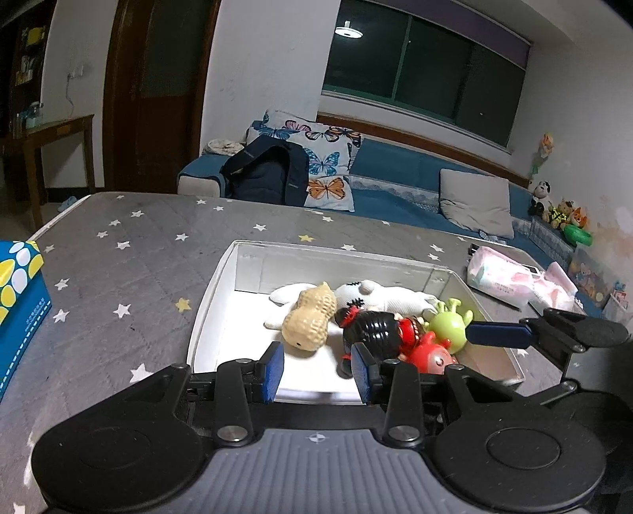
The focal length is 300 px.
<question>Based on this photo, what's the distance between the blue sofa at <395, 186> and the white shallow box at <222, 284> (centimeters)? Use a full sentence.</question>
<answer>The vector from the blue sofa at <395, 186> to the white shallow box at <222, 284> has a length of 181.2 cm.</answer>
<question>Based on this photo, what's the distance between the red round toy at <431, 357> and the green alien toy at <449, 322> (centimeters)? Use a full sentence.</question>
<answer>The vector from the red round toy at <431, 357> to the green alien toy at <449, 322> has a length of 7.1 cm.</answer>
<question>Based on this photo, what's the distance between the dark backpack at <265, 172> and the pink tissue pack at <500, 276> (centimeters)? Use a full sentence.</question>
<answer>The vector from the dark backpack at <265, 172> to the pink tissue pack at <500, 276> has a length of 109.0 cm.</answer>
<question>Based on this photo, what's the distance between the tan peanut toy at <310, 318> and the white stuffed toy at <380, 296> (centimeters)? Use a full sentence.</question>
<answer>The vector from the tan peanut toy at <310, 318> to the white stuffed toy at <380, 296> has a length of 8.8 cm.</answer>
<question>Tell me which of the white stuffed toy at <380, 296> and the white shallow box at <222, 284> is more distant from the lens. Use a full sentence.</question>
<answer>Given the white stuffed toy at <380, 296> and the white shallow box at <222, 284>, the farther one from the lens is the white stuffed toy.</answer>
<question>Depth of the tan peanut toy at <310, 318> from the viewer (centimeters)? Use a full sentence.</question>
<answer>The tan peanut toy at <310, 318> is at a depth of 27.6 cm.</answer>
